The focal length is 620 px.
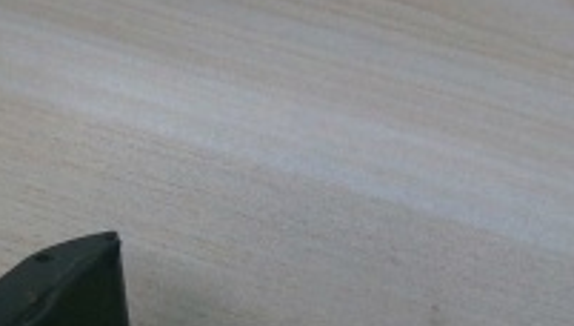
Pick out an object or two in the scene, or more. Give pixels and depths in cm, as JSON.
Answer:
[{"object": "table", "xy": [398, 47], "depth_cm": 12.9}]

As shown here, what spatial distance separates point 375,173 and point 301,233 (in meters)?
0.018

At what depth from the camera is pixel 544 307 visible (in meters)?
0.097

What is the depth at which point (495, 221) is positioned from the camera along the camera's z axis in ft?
0.348

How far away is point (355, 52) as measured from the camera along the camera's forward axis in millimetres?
130

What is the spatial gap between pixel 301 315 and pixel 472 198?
37mm

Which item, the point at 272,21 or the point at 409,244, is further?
the point at 272,21

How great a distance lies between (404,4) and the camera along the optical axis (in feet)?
0.446

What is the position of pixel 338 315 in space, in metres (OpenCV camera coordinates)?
(0.009, 0.025, 0.100)

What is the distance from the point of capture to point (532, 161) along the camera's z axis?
112mm

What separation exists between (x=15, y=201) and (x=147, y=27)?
0.046m

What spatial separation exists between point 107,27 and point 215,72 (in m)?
0.028

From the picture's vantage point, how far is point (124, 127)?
0.411 feet

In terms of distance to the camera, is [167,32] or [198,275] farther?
[167,32]

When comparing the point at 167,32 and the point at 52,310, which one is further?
the point at 167,32

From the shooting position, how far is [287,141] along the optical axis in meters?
0.120

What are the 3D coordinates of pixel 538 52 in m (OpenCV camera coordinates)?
(0.052, -0.023, 0.125)

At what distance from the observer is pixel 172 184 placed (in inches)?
4.61
